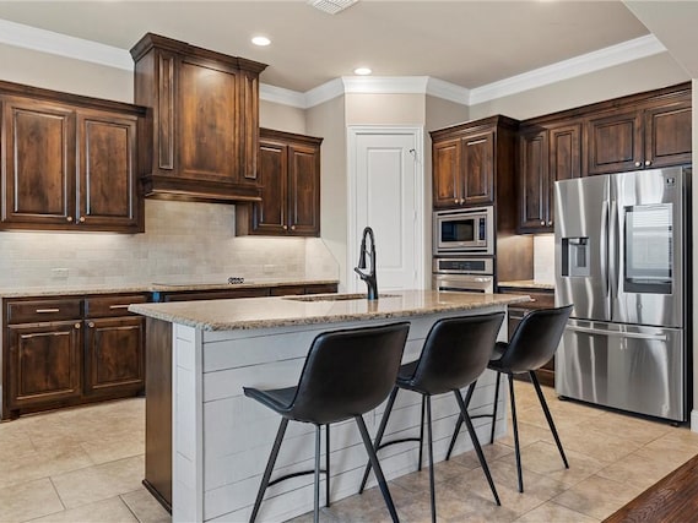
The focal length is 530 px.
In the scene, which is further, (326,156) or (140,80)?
(326,156)

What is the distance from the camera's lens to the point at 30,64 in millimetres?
4224

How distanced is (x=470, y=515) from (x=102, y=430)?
7.98ft

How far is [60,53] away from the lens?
14.2 feet

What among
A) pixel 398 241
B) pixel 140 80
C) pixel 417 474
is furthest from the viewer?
pixel 398 241

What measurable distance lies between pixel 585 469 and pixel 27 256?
13.8 feet

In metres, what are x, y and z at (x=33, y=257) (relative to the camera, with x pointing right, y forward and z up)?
(-2.51, 4.22, 0.03)

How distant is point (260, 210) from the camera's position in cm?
520

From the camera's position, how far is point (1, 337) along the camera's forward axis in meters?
3.72

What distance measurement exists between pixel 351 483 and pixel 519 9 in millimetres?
3383

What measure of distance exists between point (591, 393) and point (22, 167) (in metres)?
4.55

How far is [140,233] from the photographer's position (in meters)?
4.58

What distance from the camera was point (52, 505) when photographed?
2.45 metres

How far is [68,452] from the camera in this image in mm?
3094

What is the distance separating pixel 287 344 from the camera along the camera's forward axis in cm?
234

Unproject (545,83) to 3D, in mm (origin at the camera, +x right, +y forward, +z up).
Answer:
(1897, 5082, 1718)

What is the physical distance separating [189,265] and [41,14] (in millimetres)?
2291

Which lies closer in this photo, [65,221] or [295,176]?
[65,221]

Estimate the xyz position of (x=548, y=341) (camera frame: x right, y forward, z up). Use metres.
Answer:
(1.03, 2.71, -0.41)

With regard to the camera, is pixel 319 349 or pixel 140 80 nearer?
pixel 319 349

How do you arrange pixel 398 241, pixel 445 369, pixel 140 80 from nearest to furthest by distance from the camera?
pixel 445 369
pixel 140 80
pixel 398 241

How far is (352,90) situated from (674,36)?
9.95 ft

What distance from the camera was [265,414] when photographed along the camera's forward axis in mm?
2265
